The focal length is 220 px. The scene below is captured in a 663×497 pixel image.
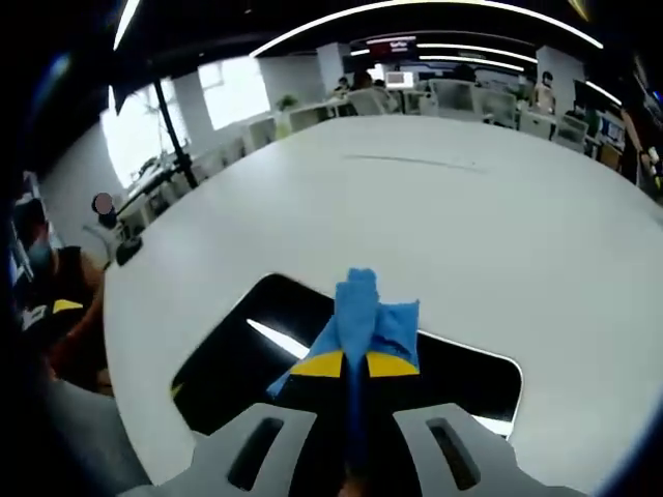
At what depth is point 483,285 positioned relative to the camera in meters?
0.155

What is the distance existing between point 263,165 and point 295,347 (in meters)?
0.528

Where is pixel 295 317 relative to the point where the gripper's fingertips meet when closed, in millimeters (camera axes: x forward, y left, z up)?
(33, 47, 7)

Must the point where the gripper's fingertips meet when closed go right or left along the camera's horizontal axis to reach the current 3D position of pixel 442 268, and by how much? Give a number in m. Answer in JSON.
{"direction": "right", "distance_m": 0.076}

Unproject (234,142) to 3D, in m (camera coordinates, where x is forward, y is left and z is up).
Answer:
(3.755, 2.263, 2.334)

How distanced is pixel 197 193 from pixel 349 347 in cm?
63.4

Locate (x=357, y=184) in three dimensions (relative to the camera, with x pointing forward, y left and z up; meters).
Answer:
(0.322, -0.023, 0.105)

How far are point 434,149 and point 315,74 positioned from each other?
617.7cm

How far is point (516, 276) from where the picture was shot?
0.151 metres

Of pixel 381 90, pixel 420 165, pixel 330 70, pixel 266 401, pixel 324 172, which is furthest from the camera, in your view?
pixel 330 70

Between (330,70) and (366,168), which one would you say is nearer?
(366,168)

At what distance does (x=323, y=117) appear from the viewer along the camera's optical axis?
360.9 cm

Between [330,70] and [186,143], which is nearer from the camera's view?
[186,143]

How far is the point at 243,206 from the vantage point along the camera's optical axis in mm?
349

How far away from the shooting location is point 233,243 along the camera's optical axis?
0.266m

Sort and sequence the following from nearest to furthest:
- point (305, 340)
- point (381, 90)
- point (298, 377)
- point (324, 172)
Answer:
point (298, 377) → point (305, 340) → point (324, 172) → point (381, 90)

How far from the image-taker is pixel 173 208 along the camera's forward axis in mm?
487

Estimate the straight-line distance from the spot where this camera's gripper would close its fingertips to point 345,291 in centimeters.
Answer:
3.4

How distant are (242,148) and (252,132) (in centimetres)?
53.1

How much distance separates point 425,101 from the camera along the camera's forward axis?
1.945 m

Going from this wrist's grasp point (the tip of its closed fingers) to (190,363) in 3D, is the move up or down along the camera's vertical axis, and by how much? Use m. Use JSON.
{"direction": "down", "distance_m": 0.040}

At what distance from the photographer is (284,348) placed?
0.468 ft

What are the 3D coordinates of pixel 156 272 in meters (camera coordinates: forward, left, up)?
(0.261, 0.302, -0.031)

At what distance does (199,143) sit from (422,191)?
15.332ft

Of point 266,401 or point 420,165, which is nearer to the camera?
point 266,401

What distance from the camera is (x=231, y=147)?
12.273 ft

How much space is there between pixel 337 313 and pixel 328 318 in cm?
3.5
